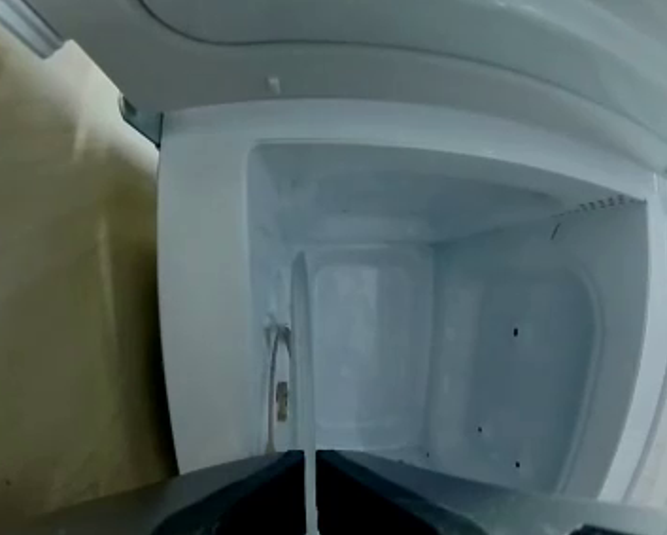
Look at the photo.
depth margin pixel (410, 254) over pixel (229, 250) (centimeters) = 20.9
real distance pixel (410, 254) to pixel (376, 346) (centimeters) = 11.4
closer to viewer pixel (376, 346) vs pixel (484, 390) = pixel (484, 390)
depth at pixel (322, 123) (centimeters) = 11.2
less depth (pixel (393, 263) vs pixel (184, 157)) = pixel (184, 157)
pixel (184, 157) → pixel (484, 390) length (centimeters) = 26.8
